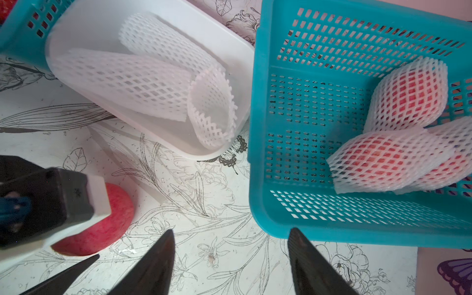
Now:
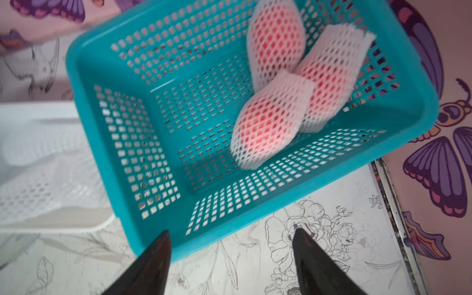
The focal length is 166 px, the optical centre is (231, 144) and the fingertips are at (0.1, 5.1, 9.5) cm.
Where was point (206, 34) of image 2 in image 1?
[347, 54]
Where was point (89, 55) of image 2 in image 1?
[281, 2]
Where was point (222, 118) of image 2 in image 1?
[320, 130]
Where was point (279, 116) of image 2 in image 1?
[412, 163]
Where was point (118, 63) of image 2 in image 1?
[285, 25]
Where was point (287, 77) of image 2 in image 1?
[430, 135]
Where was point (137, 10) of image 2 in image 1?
out of view
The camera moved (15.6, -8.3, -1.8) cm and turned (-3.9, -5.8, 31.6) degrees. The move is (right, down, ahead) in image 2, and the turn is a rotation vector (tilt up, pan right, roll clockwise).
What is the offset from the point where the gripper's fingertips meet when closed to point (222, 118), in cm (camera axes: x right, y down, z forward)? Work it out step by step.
Same point in image 1: (320, 130)
Lens distortion: small
Corrected for the turn = (320, 130) rotated by (3.9, 5.8, -31.6) degrees = (318, 65)
Parallax in x = 318 - 222 = 96 px
Pixels from centre = 318 - 231 = 87 px
Depth = (focal length × move right - pixels from centre × move ahead) / parallax = (166 × 15.6 - 87 × (-1.8)) / 96 = (2589.6 - (-156.6)) / 96 = 2746.2 / 96 = 28.6 cm
Right of the camera ≈ -1.7 cm
Down from the camera ≈ -4.3 cm
Offset = (right, down, depth) - fingertips = (-1.7, -4.3, 28.6) - (0.1, 5.1, 9.5) = (-1.8, -9.4, 19.1) cm
Is that point where the fingertips would close? no
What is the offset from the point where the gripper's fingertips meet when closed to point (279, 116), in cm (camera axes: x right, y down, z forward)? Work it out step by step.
Same point in image 1: (412, 163)
Lens distortion: small
Corrected for the turn = (412, 163) rotated by (3.9, 5.8, -31.6) degrees = (433, 37)
Parallax in x = 433 - 279 = 154 px
Pixels from centre = 433 - 231 = 202 px
Depth = (focal length × move right - pixels from centre × move ahead) / parallax = (166 × 15.6 - 202 × (-1.8)) / 154 = (2589.6 - (-363.6)) / 154 = 2953.2 / 154 = 19.2 cm
Right of the camera ≈ 5.5 cm
Down from the camera ≈ -3.0 cm
Offset = (right, down, depth) - fingertips = (5.5, -3.0, 19.2) - (0.1, 5.1, 9.5) = (5.4, -8.1, 9.7) cm
Is that point where the fingertips would close? no
